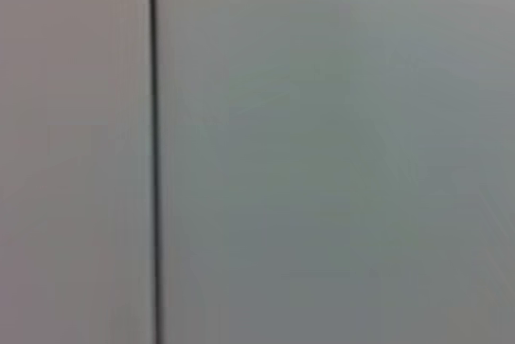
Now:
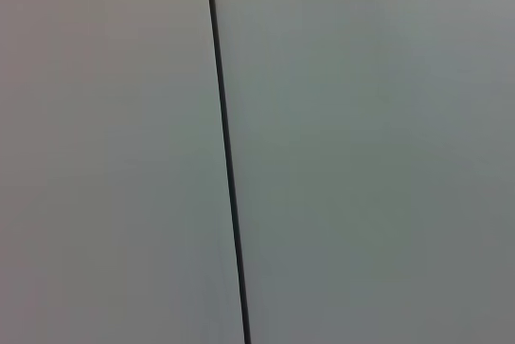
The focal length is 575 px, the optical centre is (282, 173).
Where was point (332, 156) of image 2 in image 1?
[275, 220]
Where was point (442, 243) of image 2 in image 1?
[384, 329]
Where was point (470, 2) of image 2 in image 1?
[445, 58]
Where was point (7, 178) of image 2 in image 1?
out of view
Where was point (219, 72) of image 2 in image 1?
[151, 102]
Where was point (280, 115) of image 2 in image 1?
[221, 164]
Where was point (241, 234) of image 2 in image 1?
[156, 308]
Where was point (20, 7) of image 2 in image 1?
out of view
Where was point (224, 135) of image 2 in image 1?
[149, 181]
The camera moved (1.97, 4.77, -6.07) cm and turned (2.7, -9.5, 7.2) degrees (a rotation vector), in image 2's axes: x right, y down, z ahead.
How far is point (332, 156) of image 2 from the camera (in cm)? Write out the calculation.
In image 1: (275, 220)
Lens distortion: small
Corrected for the turn = (275, 220) rotated by (-2.7, 9.5, -7.2) degrees = (379, 243)
Parallax in y = 243 − 156 = 87 px
Pixels from centre = 243 − 173 = 70 px
Depth = (focal length × move down − pixels from centre × move ahead) / parallax = (575 × 4.77 − 70 × (-6.07)) / 87 = (2742.75 − (-424.9)) / 87 = 3167.65 / 87 = 36.4 cm
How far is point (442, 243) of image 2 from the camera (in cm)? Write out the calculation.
In image 1: (384, 329)
Lens distortion: small
Corrected for the turn = (384, 329) rotated by (-2.7, 9.5, -7.2) degrees = (510, 346)
Parallax in y = 346 − 243 = 103 px
Pixels from centre = 346 − 173 = 173 px
Depth = (focal length × move down − pixels from centre × move ahead) / parallax = (575 × 4.77 − 173 × (-6.07)) / 103 = (2742.75 − (-1050.11)) / 103 = 3792.86 / 103 = 36.8 cm
